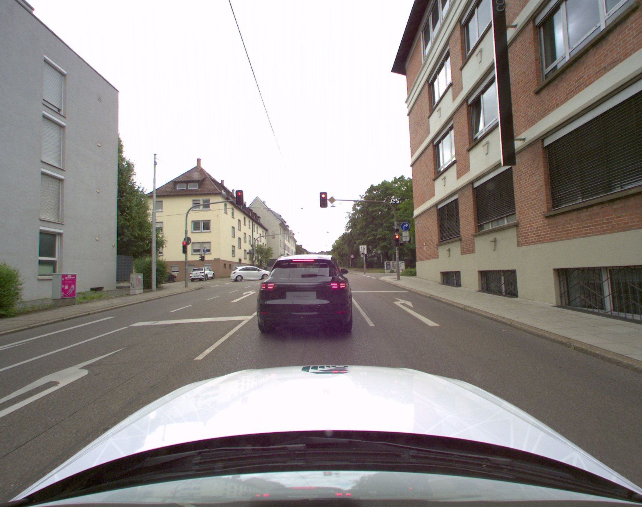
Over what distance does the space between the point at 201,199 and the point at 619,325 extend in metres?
40.1

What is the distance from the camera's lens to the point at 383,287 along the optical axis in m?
15.9

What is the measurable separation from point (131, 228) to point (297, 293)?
18.8m

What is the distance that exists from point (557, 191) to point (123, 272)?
2253cm

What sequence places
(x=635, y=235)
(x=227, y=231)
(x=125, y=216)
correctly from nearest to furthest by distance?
(x=635, y=235) → (x=125, y=216) → (x=227, y=231)

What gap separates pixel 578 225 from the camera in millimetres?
7222

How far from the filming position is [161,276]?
18339 millimetres

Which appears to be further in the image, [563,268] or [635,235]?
[563,268]

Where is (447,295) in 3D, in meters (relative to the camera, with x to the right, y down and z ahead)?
(4.76, 1.58, 10.72)

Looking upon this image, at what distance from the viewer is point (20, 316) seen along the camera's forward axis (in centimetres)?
923

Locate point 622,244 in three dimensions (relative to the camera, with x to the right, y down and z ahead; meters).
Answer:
(6.47, -0.19, 6.14)

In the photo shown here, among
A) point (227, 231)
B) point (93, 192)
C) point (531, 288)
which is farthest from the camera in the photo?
point (227, 231)

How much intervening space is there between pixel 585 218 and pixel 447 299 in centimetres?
431

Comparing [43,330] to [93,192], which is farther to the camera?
[93,192]

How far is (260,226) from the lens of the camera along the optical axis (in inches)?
2461

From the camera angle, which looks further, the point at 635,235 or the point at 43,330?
the point at 43,330

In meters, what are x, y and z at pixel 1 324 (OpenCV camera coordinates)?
(-9.26, 2.02, 8.21)

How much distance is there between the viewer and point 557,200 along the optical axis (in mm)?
8061

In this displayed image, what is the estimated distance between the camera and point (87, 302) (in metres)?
12.3

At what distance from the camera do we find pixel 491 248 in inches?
429

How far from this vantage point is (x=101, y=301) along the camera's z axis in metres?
12.6

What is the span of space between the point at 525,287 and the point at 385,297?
15.1 ft

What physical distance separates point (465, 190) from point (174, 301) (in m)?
13.8
